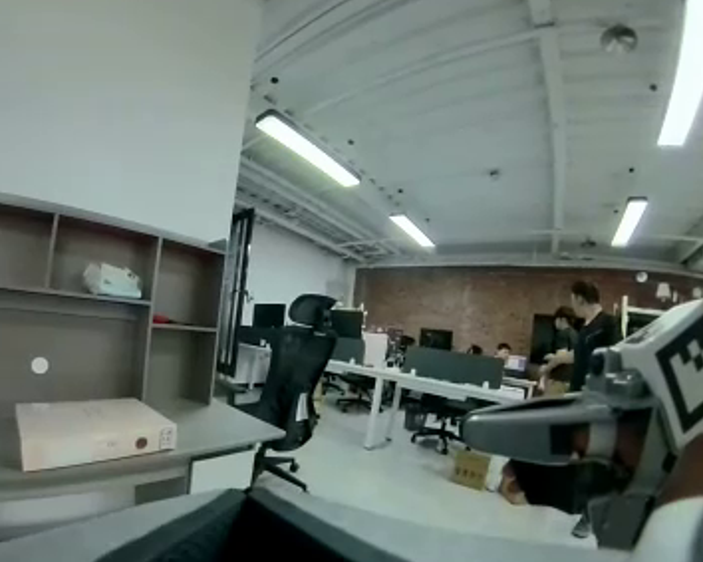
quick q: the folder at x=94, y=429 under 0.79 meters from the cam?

Yes.

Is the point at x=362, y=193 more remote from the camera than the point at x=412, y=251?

No.

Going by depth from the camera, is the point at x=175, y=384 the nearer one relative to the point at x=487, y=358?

Yes.

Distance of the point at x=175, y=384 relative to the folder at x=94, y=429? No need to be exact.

~0.6 meters.

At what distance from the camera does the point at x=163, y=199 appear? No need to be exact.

~0.9 meters.

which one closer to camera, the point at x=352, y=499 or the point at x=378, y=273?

The point at x=352, y=499.

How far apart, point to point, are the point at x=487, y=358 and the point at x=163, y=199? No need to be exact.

~2.4 meters.

